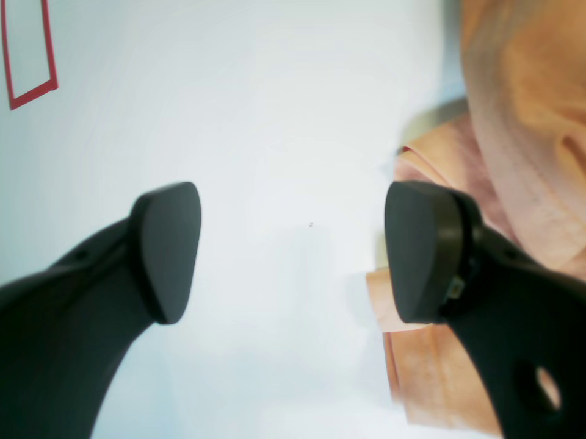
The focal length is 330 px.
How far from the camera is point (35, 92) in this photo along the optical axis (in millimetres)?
363

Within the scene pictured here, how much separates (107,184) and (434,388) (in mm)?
306

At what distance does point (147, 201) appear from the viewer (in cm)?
8.3

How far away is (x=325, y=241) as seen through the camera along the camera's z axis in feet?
0.66

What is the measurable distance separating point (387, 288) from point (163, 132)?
0.680ft

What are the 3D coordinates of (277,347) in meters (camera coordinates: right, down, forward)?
(-0.010, 0.087, 0.224)

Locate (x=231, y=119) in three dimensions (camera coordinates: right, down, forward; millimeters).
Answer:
(-43, -70, 234)

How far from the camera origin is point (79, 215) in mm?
334

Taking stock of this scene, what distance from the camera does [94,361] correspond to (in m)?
0.07

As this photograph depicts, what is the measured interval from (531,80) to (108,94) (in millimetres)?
319

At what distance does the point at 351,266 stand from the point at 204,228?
117 millimetres

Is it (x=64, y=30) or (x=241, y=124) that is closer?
(x=241, y=124)

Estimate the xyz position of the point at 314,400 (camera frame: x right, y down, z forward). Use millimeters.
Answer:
(14, 117, 212)

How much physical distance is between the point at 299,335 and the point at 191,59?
0.21 metres

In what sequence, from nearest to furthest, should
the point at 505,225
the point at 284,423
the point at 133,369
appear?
1. the point at 505,225
2. the point at 284,423
3. the point at 133,369

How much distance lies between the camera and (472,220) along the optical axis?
0.240 feet

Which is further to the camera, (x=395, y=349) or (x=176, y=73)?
(x=176, y=73)

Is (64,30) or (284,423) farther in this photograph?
(64,30)

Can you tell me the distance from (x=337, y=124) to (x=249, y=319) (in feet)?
0.47

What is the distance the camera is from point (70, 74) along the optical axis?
13.07 inches

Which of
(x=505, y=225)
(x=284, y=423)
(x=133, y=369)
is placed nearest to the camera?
(x=505, y=225)

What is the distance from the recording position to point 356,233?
0.19 metres

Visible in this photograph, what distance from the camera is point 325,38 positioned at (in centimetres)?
19.5
